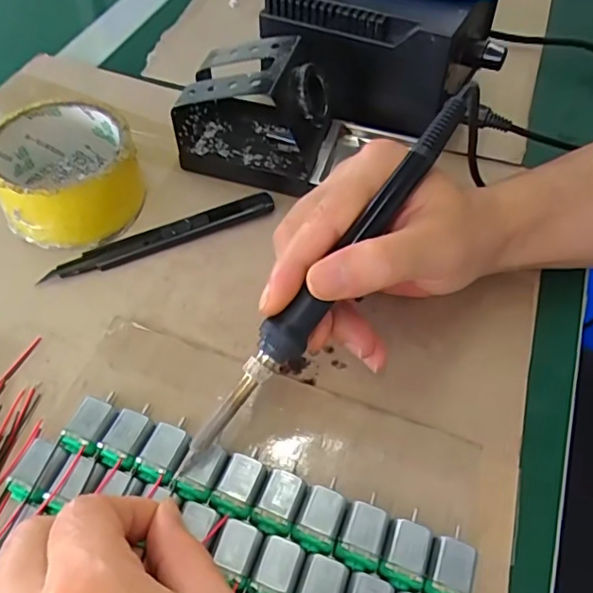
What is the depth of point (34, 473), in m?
0.245
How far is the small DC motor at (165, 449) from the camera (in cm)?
26.1
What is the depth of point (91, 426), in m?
0.259
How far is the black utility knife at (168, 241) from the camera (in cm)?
33.9
